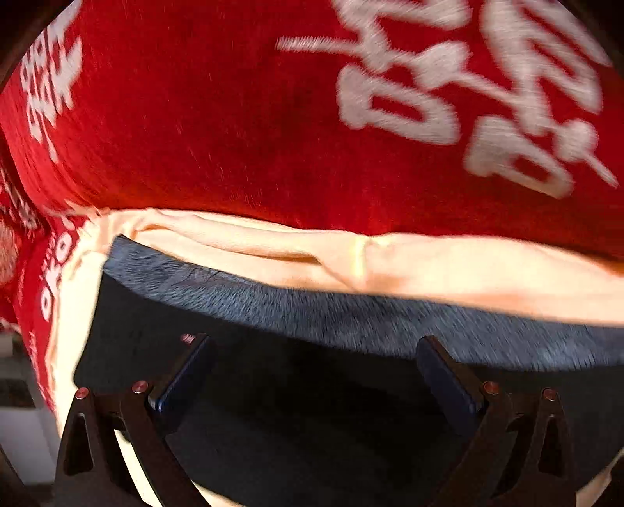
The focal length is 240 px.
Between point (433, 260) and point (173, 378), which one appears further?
point (433, 260)

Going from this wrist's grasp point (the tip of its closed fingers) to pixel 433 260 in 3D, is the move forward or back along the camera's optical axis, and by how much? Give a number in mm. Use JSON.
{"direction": "forward", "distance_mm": 61}

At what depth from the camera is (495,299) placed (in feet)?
0.571

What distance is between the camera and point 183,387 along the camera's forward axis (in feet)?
0.248

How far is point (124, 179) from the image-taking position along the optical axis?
184 mm

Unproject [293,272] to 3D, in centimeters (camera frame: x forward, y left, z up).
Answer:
(21.7, 1.6, -0.6)

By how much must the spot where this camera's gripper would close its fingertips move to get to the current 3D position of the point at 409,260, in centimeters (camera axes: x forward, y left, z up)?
(6.6, -8.6, 3.9)

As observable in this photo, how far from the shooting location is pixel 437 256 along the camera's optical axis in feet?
0.623

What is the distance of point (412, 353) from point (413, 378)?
0.021 metres

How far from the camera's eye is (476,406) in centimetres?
5.6

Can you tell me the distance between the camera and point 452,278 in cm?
18.7

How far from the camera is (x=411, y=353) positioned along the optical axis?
159 mm

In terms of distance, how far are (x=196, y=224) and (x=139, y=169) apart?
8.7cm

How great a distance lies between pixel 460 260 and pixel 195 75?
0.802 ft

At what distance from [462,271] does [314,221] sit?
14.2 cm

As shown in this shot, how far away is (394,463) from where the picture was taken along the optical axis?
3.79 inches

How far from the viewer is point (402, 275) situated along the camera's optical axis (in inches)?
7.73

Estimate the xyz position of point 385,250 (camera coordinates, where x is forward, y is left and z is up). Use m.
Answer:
(0.202, -0.065, 0.013)

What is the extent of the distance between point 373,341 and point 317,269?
80 millimetres

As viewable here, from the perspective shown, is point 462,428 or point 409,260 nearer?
point 462,428

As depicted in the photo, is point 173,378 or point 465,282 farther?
point 465,282

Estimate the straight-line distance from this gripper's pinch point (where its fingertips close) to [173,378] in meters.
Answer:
0.078

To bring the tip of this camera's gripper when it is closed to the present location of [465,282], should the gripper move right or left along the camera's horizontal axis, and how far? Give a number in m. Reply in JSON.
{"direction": "right", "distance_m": 0.139}

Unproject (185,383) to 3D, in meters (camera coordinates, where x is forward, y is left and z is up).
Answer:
(0.077, 0.050, -0.047)

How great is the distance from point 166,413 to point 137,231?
29.2 centimetres
